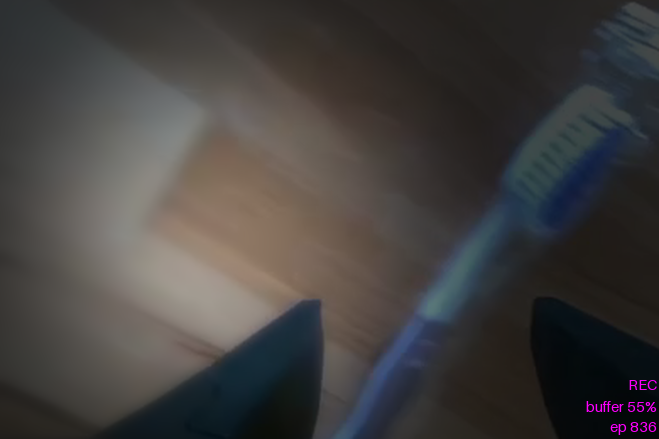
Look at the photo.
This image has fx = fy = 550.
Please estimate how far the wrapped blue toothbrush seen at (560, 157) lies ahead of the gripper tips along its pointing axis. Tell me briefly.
The wrapped blue toothbrush seen at (560, 157): 2.6 centimeters.

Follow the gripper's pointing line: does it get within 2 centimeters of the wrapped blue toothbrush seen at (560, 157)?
No.

